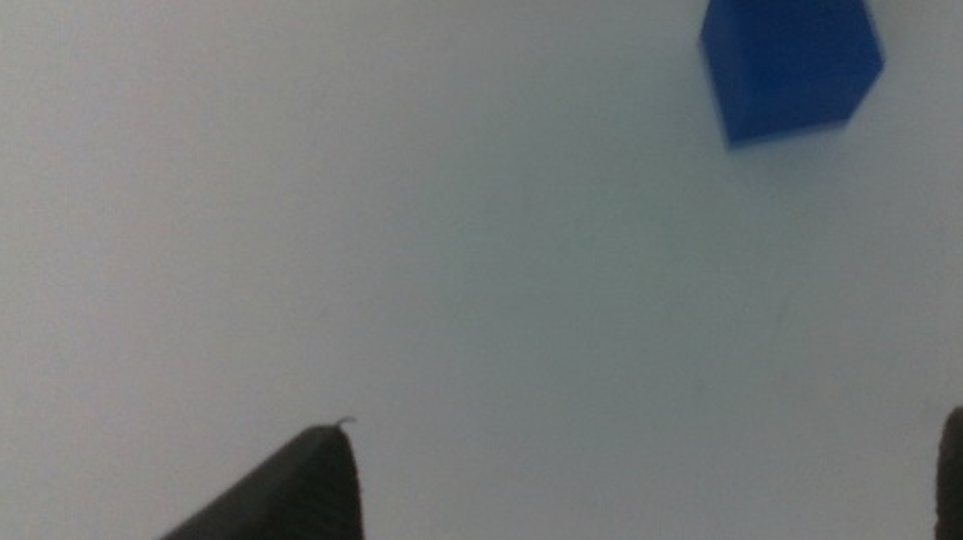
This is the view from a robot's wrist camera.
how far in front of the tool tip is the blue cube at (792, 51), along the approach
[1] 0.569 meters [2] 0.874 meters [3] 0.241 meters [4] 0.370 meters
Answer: 3
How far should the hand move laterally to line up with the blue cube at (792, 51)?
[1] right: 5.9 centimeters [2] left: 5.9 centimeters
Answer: 1
